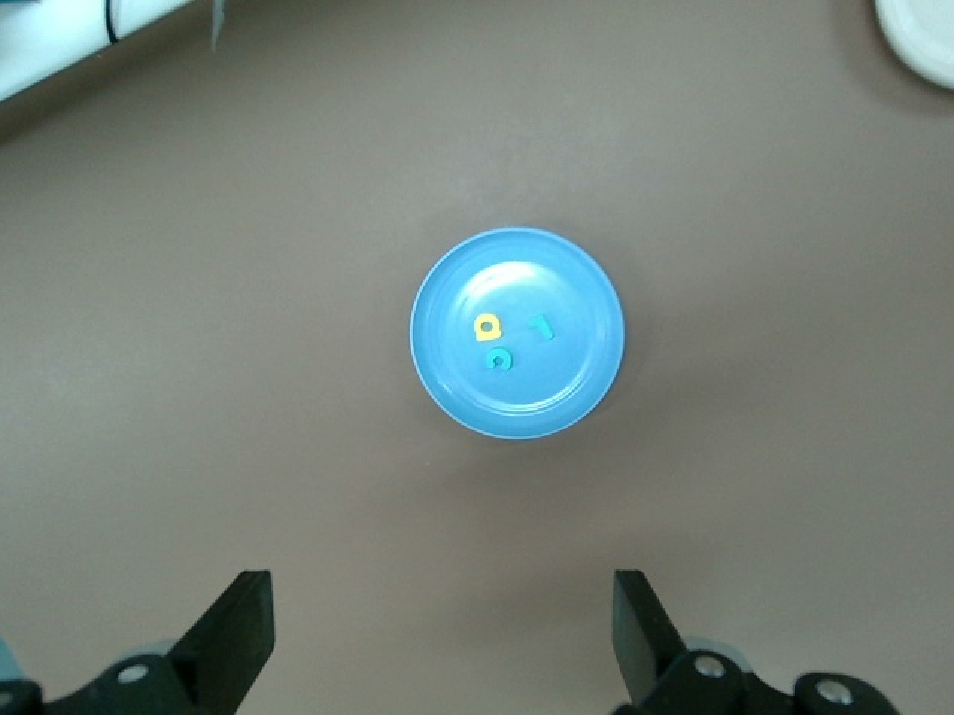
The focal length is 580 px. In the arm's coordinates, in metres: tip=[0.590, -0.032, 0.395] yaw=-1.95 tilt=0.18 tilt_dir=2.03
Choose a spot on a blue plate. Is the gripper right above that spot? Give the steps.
Blue plate: at (517, 313)
Where the gripper would land: (522, 336)
Gap right in the image ≈ -0.005 m
Gap up in the image ≈ 0.022 m
Image right, in the arm's axes = (cos(yaw), sin(yaw)) = (cos(-1.95), sin(-1.95)) = (-0.370, -0.929)
Image up, in the arm's axes = (-sin(yaw), cos(yaw)) = (0.929, -0.370)
Move = gap right × image right + gap up × image up = -0.005 × (-0.370, -0.929) + 0.022 × (0.929, -0.370) = (0.022, -0.003) m
New position = tip + move = (0.590, -0.032) + (0.022, -0.003) = (0.612, -0.035) m
Length of the move = √(0.022² + (-0.003)²) = 0.022 m
Lined up (within 0.02 m)? 0.022 ≥ 0.02, so no
